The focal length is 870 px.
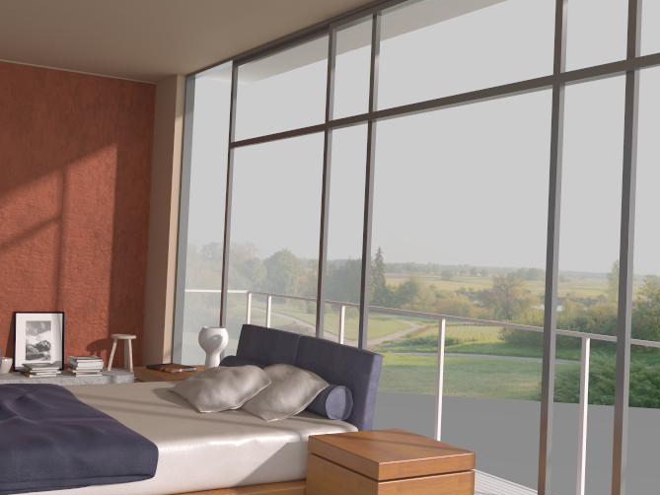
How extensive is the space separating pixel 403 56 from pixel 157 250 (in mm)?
17740

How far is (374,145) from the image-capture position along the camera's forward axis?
5781mm

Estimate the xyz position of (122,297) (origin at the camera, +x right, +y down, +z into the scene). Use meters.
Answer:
(-2.07, 0.50, 8.79)

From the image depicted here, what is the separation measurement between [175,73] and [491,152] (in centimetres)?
1741

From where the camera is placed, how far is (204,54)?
24.8 feet

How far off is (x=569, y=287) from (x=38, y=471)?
867 inches

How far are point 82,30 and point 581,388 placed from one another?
4.61 meters

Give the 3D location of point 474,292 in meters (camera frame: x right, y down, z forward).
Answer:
(4.08, 1.27, 24.71)

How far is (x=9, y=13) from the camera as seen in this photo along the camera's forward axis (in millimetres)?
6487

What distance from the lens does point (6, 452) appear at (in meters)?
3.76

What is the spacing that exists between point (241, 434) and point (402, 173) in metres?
21.1

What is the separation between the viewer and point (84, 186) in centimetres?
857

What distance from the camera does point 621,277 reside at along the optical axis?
3966mm

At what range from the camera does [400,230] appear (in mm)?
25039

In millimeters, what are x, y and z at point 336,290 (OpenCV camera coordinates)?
(205, 1234, 25266)

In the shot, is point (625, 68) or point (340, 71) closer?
point (625, 68)

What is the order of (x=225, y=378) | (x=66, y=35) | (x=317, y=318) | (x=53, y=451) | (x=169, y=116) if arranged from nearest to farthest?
(x=53, y=451) → (x=225, y=378) → (x=317, y=318) → (x=66, y=35) → (x=169, y=116)

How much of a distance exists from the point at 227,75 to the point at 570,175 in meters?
17.8

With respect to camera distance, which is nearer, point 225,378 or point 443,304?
point 225,378

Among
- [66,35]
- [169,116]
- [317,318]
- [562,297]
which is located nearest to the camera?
[317,318]

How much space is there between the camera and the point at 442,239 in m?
24.9

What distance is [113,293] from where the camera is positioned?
8746mm

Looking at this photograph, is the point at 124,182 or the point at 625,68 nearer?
the point at 625,68
